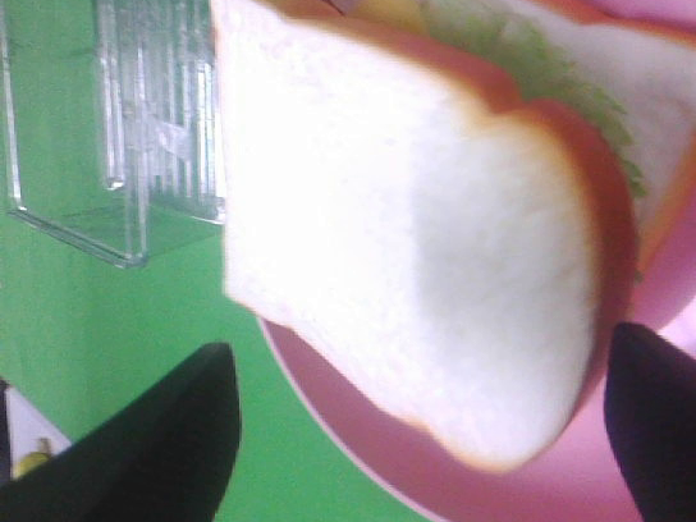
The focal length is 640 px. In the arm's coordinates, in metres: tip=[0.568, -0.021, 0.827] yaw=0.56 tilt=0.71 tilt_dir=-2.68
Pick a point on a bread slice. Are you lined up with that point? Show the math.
Bread slice: pixel (430, 223)
Where the gripper would land, going straight down: (498, 322)
Error right in the picture ≈ -0.018 m
Error up in the picture ≈ 0.021 m
Picture right, in the arm's axes = (cos(yaw), sin(yaw)) = (cos(0.56), sin(0.56)) = (0.847, 0.531)
Picture up, in the arm's axes = (-sin(yaw), cos(yaw)) = (-0.531, 0.847)
Move = error right × picture right + error up × picture up = -0.018 × (0.847, 0.531) + 0.021 × (-0.531, 0.847) = (-0.026, 0.008) m
Goal = tip + move = (0.568, -0.021) + (-0.026, 0.008) = (0.542, -0.013) m
Distance to move = √((-0.026)² + 0.008²) = 0.027 m
Lined up (within 0.02 m)? 0.027 ≥ 0.02, so no
